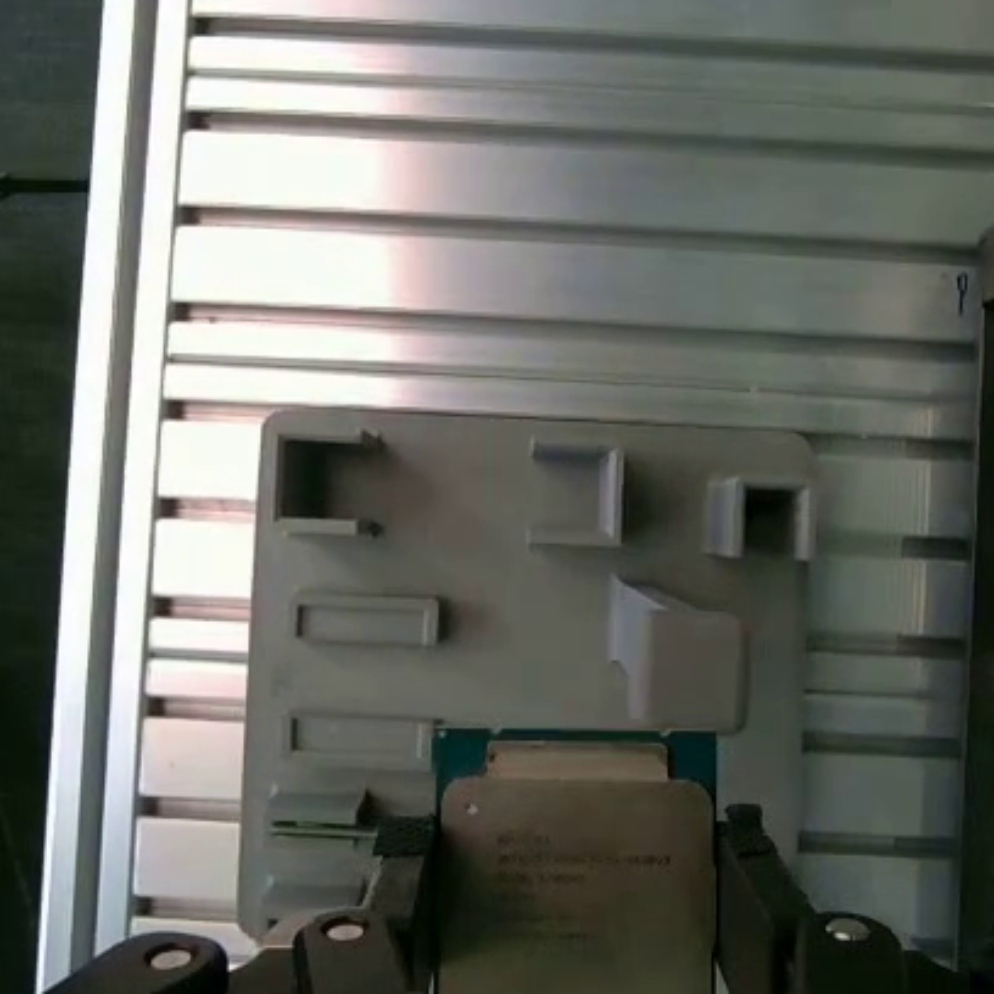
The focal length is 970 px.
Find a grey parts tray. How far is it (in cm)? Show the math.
Pixel: (476, 573)
Edge pixels: (251, 667), (799, 696)
Span in pixels = √((799 − 251)² + (696 − 667)²) = 549 px
Physical span ≈ 21.6 cm
Depth = focal length × physical span ÷ span in pixels = 970 × 21.6 ÷ 549 = 38.2 cm
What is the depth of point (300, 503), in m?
0.37
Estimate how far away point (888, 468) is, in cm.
38.8
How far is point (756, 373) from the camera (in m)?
0.39
